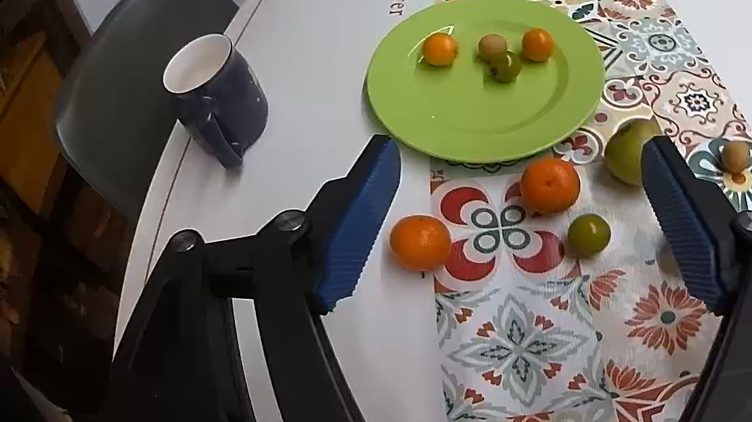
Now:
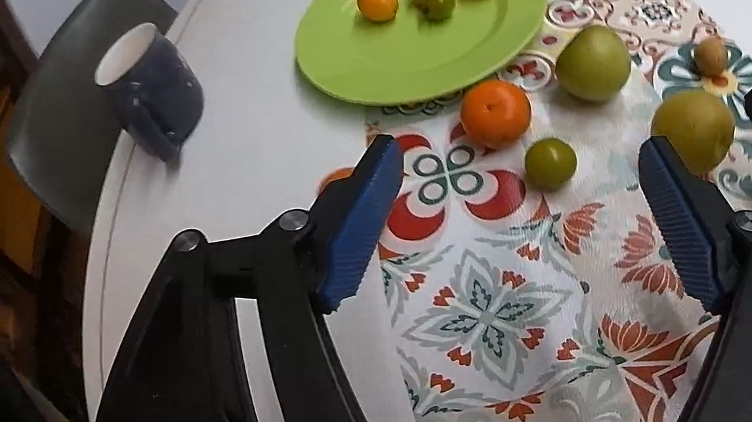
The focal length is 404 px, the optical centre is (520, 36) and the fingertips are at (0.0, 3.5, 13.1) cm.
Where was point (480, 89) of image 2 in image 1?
[537, 159]
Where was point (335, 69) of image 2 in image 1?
[404, 114]
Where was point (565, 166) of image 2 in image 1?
[601, 239]
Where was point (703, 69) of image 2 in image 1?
[726, 166]
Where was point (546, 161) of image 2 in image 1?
[585, 232]
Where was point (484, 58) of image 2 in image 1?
[543, 130]
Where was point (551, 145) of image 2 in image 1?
[592, 220]
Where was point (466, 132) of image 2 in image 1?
[520, 194]
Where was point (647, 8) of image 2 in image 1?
[690, 97]
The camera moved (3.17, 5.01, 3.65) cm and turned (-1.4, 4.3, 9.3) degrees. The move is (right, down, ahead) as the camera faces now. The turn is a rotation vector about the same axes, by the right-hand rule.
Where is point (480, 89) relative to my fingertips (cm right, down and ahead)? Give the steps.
Same point in image 1: (537, 159)
Lens distortion: too large to triangulate
Depth by eye ≈ 23.7 cm
Right of the camera = (x − centre x) × depth ÷ focal length = (480 − 520) × 23.7 ÷ 404 = -2.3 cm
Down from the camera = (y − centre y) × depth ÷ focal length = (89 − 36) × 23.7 ÷ 404 = 3.1 cm
From the fingertips = (right, down, depth) − fingertips = (-2.3, 3.1, 23.7) − (0.0, 3.5, 13.1) = (-2.3, -0.4, 10.6) cm
Between the fingers? no
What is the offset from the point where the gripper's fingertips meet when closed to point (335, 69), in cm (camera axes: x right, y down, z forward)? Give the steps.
Same point in image 1: (404, 114)
Lens distortion: small
Without the rotation = (404, 114) rotated by (1.4, -4.3, -9.3) degrees = (385, 126)
Parallax in y = 126 − 69 = 57 px
Pixels from centre = 126 − 36 = 90 px
Depth = (focal length × move down − pixels from centre × move ahead) ÷ parallax = (404 × 5.01 − 90 × 3.65) ÷ 57 = (2024.04 − 328.5) ÷ 57 = 1695.54 ÷ 57 = 29.7 cm
Right of the camera ≈ -14.6 cm
Down from the camera ≈ 2.6 cm
From the fingertips = (right, down, depth) − fingertips = (-14.6, 2.6, 29.7) − (0.0, 3.5, 13.1) = (-14.6, -0.9, 16.6) cm
Between the fingers? no
